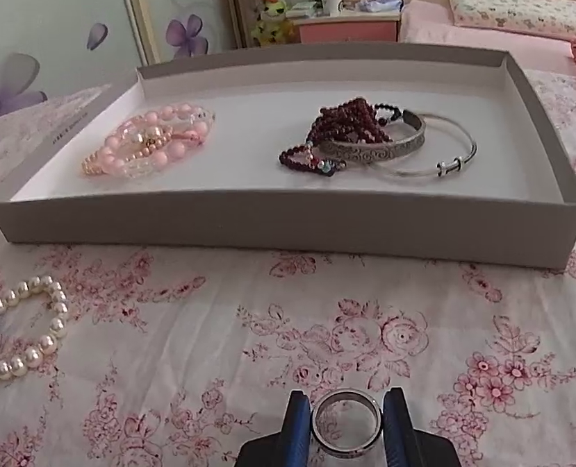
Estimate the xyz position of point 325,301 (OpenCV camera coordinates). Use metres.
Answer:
(0.014, 0.026, 0.163)

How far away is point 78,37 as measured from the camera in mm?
1153

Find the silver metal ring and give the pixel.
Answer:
[344,425]

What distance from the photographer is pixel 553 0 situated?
1.453m

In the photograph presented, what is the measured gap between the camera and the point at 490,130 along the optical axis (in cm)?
24.2

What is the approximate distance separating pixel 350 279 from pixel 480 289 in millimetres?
52

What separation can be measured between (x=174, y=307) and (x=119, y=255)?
5.7cm

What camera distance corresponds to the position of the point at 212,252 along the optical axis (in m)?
0.196

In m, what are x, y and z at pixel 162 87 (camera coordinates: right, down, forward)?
(-0.117, -0.136, 0.370)

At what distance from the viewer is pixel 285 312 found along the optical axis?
162 millimetres

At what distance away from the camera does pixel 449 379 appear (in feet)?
0.419

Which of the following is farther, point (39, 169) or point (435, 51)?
point (435, 51)

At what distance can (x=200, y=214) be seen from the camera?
0.183m

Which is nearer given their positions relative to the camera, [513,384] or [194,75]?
[513,384]

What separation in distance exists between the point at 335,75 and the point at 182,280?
217 mm

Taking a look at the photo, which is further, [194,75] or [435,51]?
[194,75]

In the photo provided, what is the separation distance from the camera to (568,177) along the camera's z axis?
0.500 ft

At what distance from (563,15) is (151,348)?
1861 millimetres
